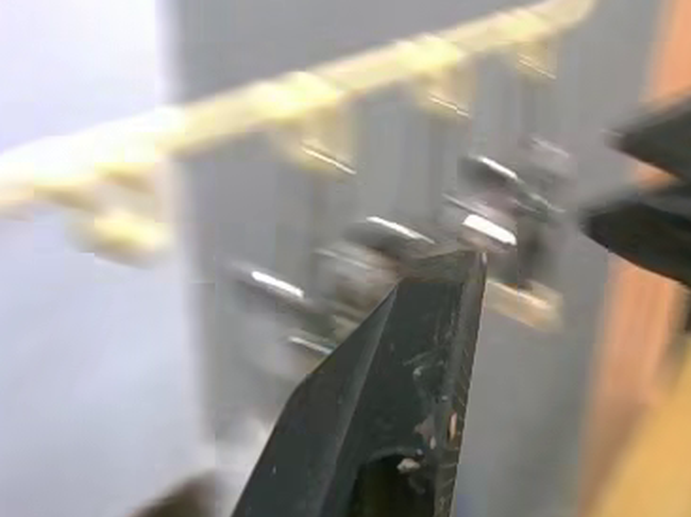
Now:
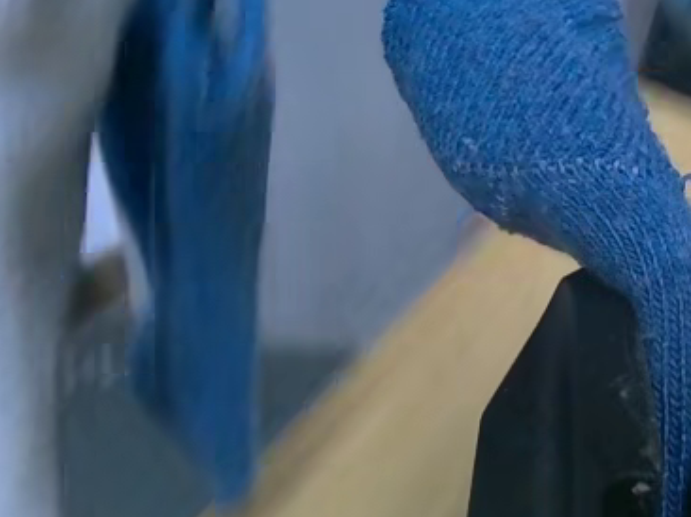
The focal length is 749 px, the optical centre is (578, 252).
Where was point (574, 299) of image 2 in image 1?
on the gripper
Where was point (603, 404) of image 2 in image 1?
on the gripper
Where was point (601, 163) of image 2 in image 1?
out of view
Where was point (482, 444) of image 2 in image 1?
on the gripper
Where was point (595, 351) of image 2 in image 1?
on the gripper
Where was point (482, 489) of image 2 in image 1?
on the gripper
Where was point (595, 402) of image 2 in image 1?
on the gripper
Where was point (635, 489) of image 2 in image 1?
on the gripper
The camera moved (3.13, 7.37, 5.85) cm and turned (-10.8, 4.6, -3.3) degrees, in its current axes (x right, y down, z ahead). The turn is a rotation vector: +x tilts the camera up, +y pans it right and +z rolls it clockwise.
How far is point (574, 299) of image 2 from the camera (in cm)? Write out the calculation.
Match in image 1: it moves with the camera, so can't triangulate
Estimated depth ≈ 7.6 cm
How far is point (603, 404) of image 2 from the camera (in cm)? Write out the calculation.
Match in image 1: it moves with the camera, so can't triangulate
Estimated depth ≈ 6.3 cm
